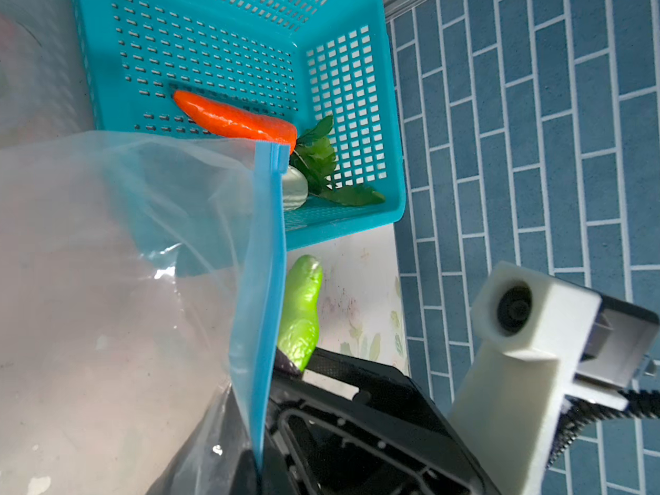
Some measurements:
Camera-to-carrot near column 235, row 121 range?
0.321 m

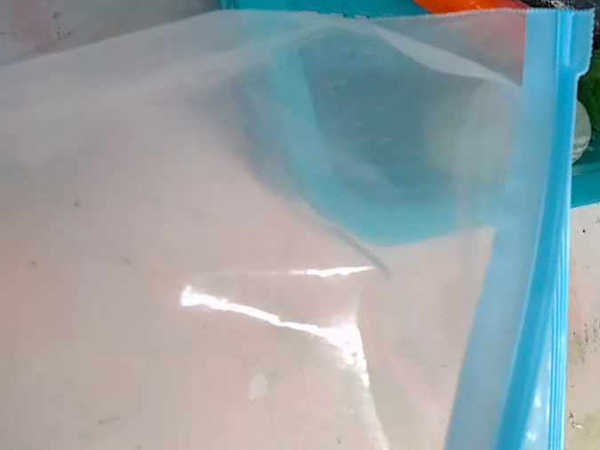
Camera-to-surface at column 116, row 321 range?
0.274 m

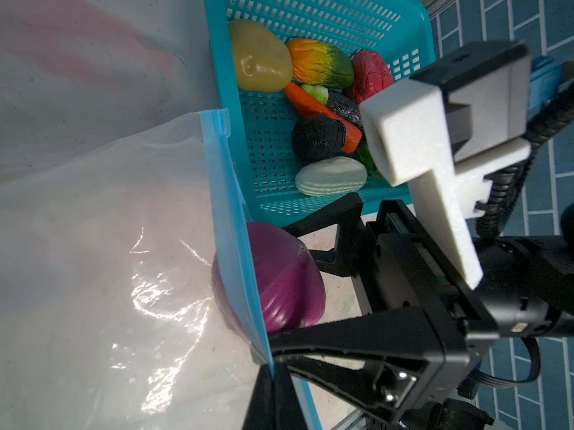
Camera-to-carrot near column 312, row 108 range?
0.342 m

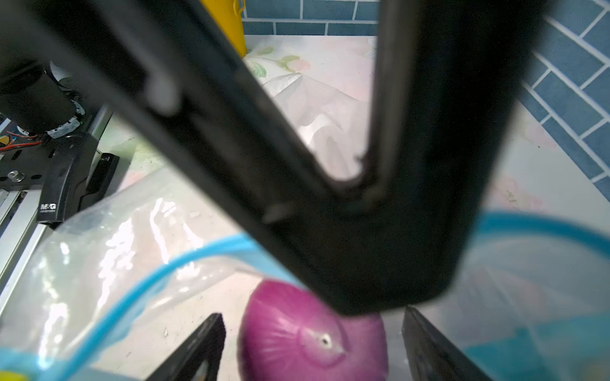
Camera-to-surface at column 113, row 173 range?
0.273 m

